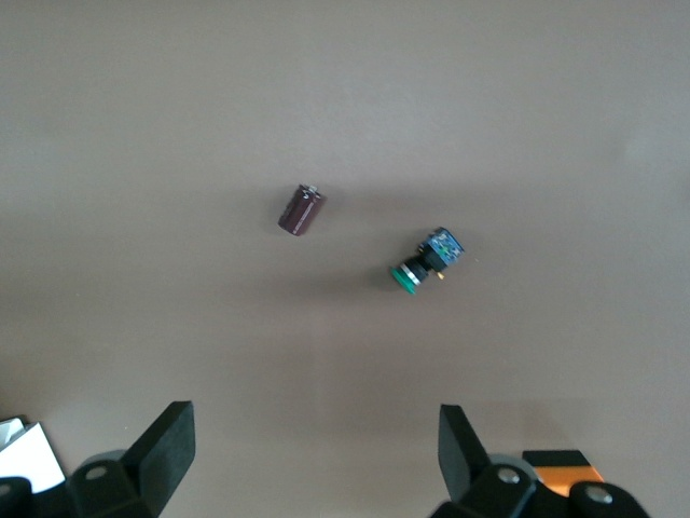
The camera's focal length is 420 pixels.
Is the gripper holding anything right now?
No, nothing
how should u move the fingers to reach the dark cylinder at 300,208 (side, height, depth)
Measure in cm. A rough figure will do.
left by 4 cm, up by 8 cm and forward by 30 cm
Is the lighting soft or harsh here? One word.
Soft
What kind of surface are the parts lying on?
Plain greyish-beige flat surface
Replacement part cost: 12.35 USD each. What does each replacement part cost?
Each replacement part costs 12.35 USD.
